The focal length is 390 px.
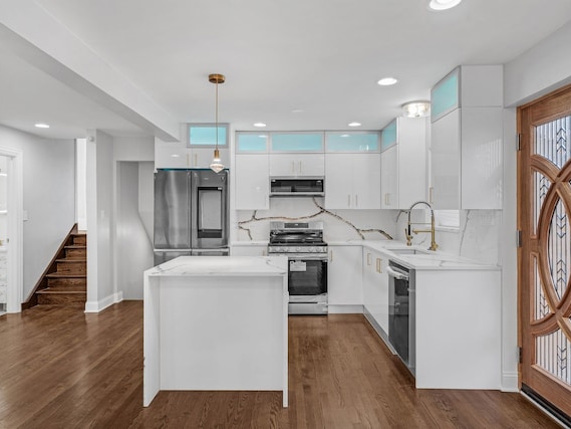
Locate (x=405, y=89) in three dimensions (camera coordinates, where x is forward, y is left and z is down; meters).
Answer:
(3.60, -1.09, -1.13)

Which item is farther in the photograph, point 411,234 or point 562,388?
point 411,234

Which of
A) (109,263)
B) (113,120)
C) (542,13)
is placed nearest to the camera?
(542,13)

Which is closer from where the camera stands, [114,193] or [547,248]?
[547,248]

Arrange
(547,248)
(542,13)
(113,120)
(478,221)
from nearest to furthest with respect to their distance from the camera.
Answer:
(542,13) < (547,248) < (478,221) < (113,120)

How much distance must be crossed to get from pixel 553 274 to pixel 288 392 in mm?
1977

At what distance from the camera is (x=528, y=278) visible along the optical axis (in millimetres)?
2826

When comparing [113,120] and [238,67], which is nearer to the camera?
[238,67]

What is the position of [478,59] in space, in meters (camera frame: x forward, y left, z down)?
(2.88, -1.40, -1.12)

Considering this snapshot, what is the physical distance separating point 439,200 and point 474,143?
554 millimetres

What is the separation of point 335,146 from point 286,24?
303cm

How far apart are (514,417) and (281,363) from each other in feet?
5.09

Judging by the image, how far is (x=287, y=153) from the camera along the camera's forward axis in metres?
5.27

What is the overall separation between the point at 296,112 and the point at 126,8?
2.41 metres

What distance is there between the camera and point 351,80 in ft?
11.0

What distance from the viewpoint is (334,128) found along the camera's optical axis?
16.9 ft

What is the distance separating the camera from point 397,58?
9.41 feet

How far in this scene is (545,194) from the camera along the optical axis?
2.66 m

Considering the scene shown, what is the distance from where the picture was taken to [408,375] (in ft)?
10.5

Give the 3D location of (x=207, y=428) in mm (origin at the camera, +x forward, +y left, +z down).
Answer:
(2404, 478, 1303)

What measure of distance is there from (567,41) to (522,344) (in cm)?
204

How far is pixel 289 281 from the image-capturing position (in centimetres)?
495

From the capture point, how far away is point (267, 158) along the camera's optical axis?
5256 mm
